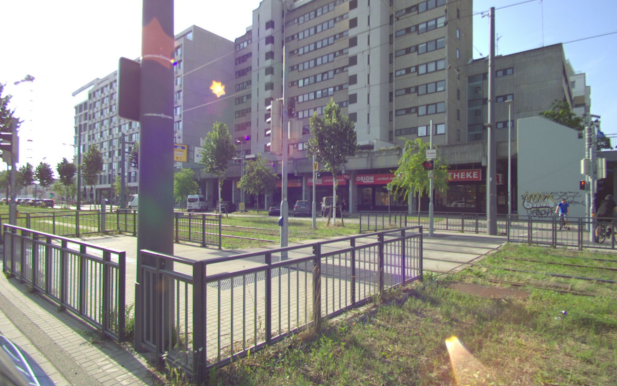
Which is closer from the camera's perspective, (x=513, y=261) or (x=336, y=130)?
(x=513, y=261)

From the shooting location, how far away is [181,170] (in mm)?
51469

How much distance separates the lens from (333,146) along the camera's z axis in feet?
61.3

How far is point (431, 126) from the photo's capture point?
151ft

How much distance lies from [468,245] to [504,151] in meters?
22.8

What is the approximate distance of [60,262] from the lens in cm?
766

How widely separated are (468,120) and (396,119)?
10.8 m

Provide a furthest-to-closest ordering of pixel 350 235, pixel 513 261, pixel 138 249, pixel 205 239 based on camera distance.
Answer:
pixel 350 235 → pixel 205 239 → pixel 138 249 → pixel 513 261

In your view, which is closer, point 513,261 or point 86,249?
point 513,261

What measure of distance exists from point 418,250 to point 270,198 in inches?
1614

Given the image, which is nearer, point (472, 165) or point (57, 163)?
point (472, 165)

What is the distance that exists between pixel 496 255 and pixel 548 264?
42.0 inches

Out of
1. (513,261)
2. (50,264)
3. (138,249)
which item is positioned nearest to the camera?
(50,264)

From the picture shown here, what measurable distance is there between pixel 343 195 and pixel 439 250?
3755 cm

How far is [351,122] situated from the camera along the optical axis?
1837 centimetres

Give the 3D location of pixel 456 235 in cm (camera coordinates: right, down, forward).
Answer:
(609, 172, 1444)

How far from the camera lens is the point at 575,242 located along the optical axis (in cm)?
1240

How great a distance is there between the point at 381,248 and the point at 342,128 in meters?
9.10

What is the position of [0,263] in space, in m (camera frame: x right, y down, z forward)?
(-6.87, 1.52, 7.53)

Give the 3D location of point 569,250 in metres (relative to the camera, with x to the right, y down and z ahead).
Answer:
(7.52, 1.61, 10.19)

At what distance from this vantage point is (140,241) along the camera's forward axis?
11.1m

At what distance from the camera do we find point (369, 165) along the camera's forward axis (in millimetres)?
37163

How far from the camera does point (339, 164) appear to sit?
61.0 ft
